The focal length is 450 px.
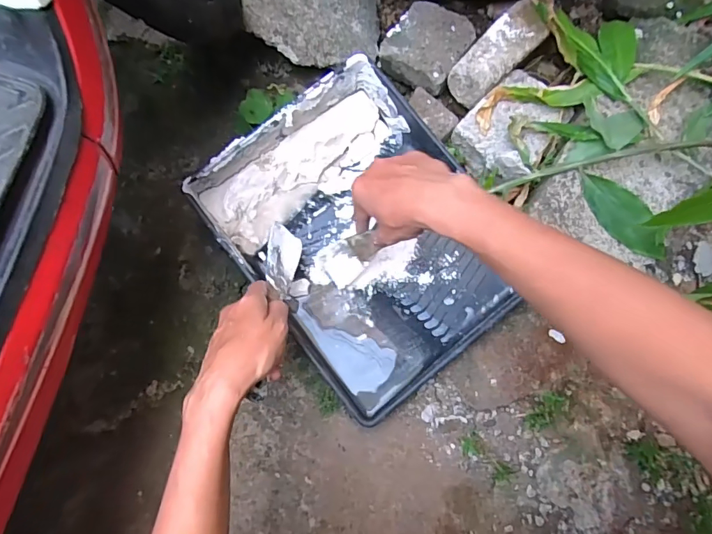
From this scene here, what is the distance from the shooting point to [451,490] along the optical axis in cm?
51.6

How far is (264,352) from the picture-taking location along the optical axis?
0.356 m

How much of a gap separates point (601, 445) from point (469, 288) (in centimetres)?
24.0

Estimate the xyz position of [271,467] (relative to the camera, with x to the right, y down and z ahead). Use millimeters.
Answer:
(-98, 231, 517)

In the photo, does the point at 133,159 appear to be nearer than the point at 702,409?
No

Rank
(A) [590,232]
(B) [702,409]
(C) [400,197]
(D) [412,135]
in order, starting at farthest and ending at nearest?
(D) [412,135]
(A) [590,232]
(C) [400,197]
(B) [702,409]

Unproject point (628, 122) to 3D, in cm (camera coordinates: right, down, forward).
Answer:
(33.2, -17.6, 54.8)

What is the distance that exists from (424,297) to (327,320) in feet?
0.397

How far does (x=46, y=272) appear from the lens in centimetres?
27.4

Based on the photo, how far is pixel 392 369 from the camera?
532 millimetres

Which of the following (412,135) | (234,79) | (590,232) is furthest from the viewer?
(234,79)

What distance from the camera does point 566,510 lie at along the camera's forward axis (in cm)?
51.4

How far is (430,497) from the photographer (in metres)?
0.514

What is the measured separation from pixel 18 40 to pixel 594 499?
2.224 feet

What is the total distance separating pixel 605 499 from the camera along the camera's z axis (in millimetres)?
515

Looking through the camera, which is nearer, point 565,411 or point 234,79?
point 565,411

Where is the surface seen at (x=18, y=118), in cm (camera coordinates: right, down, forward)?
(-21.3, -9.4, 28.3)

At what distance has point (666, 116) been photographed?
561mm

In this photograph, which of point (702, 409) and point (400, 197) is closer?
point (702, 409)

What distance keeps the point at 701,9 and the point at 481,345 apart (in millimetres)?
533

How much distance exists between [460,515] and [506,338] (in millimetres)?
208

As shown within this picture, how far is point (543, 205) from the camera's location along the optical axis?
1.688 feet

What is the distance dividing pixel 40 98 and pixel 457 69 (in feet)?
1.629
